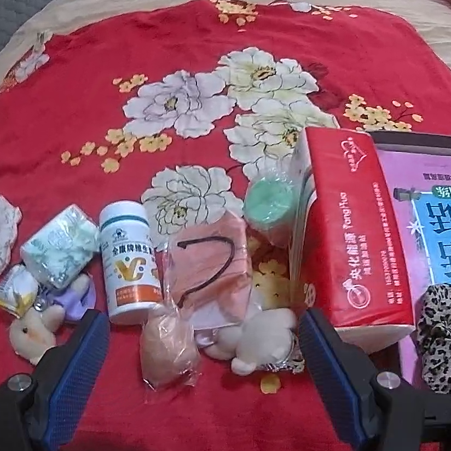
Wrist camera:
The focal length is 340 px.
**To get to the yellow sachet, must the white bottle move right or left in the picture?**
left

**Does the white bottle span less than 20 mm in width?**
no

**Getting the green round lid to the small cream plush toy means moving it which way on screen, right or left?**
left

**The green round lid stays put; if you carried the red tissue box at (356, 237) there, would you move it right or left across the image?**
left

